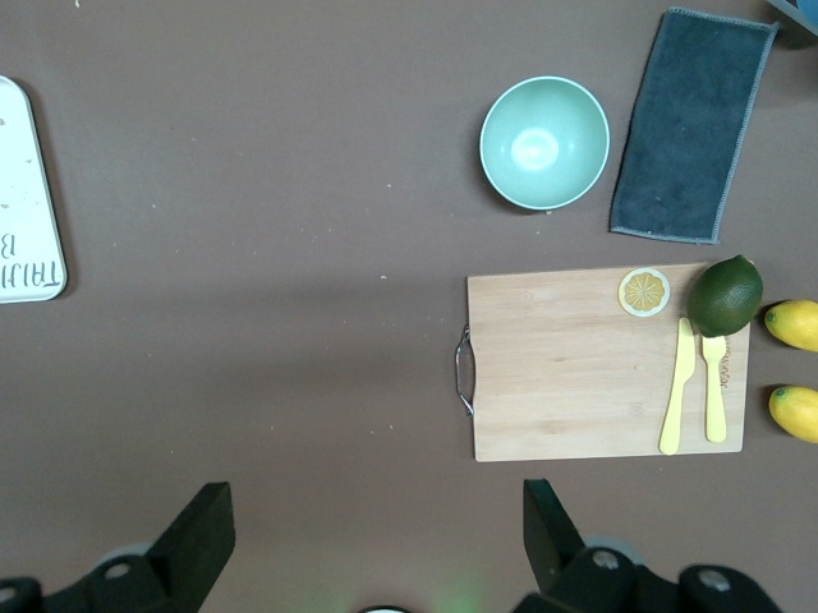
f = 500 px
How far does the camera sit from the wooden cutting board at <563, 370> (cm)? 60.2cm.
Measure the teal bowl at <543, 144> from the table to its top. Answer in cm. 3.3cm.
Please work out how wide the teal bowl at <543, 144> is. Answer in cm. 13.6cm.
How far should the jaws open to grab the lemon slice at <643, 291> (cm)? 5.9cm.
